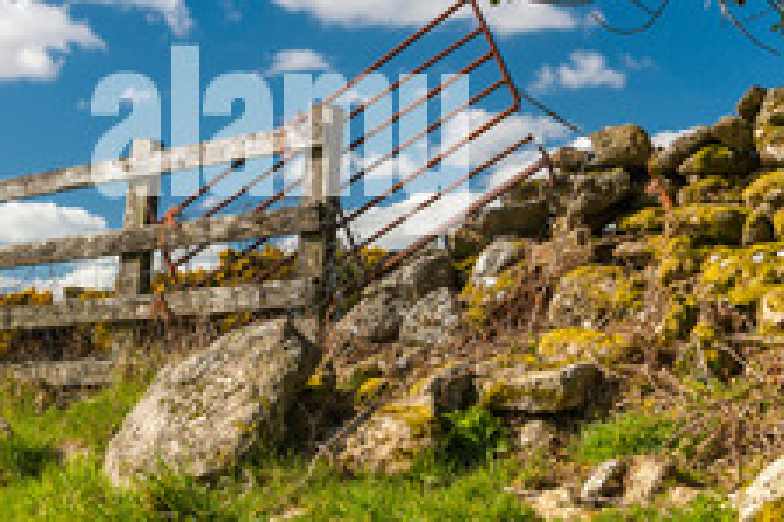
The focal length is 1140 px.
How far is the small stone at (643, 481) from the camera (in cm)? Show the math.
Endpoints: (624, 477), (668, 477)
Real size ≈ 26.3 cm
Size in pixels = 668 - 624 = 44 px
Distance = focal length × real size / size in pixels = 1140 × 26.3 / 44 = 681.4 cm
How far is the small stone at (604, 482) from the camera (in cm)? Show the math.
Endpoints: (579, 490), (623, 490)
Real size ≈ 26.7 cm
Size in pixels = 623 - 579 = 44 px
Distance = focal length × real size / size in pixels = 1140 × 26.7 / 44 = 691.8 cm
